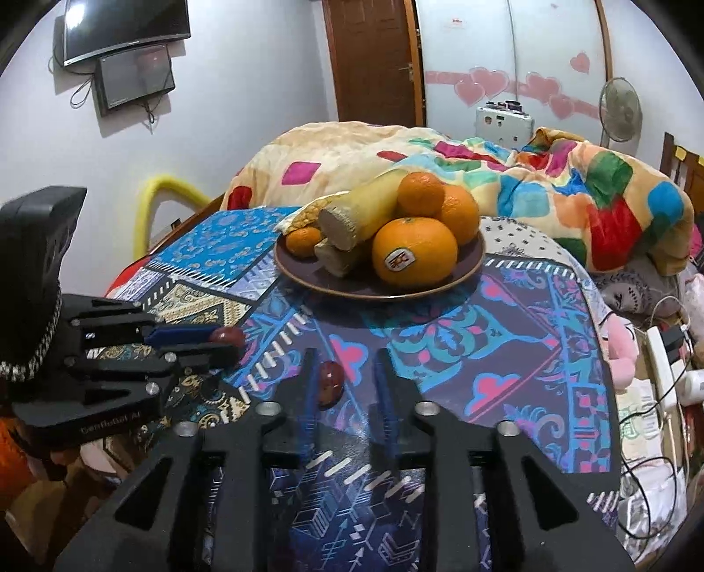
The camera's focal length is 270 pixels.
Prompt: Compare the spot at (328,157) with the spot at (307,406): which one is closer to the camera?
Response: The spot at (307,406).

Prompt: Compare the spot at (133,284) with the spot at (230,71): which one is closer to the camera?
Response: The spot at (133,284).

Prompt: Compare the spot at (461,174) with the spot at (144,397): which one is closer to the camera?
Response: The spot at (144,397).

Prompt: how far is it the spot at (307,406) to the spot at (461,174)
Report lengths in centimetres. No need to be exact.
Response: 58 centimeters.

Prompt: Q: distance between the spot at (144,397) and the spot at (230,71)? Report lengths in centimetres. No need to be exact.
Response: 187 centimeters.

Prompt: Not the pixel distance, the real one: how far is the spot at (133,284) from the spot at (328,157)? Report lengths in centimetres. No need to be exact.
Response: 53 centimeters.

Prompt: Need depth of the spot at (335,265) from the camera. Report lengths in centimetres. No need to be exact.
Response: 20 centimeters.

